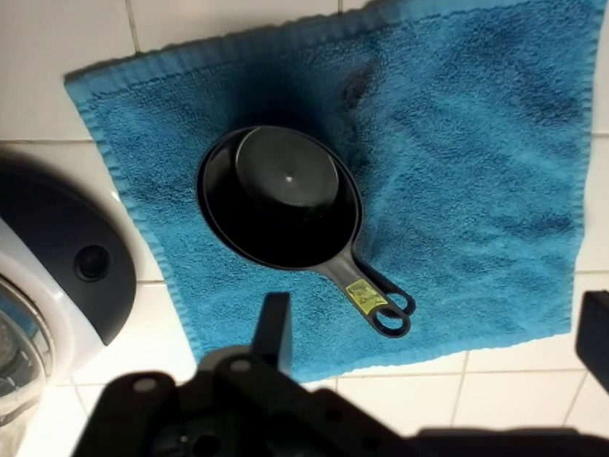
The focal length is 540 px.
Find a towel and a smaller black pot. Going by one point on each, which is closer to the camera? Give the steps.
Towel: pixel (435, 80), depth ≈ 30.5 cm
Smaller black pot: pixel (275, 184), depth ≈ 33.7 cm
Comparison: 30.5 < 33.7
Closer: towel
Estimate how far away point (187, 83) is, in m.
0.30
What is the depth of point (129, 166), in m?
0.33
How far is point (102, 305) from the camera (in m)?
0.36
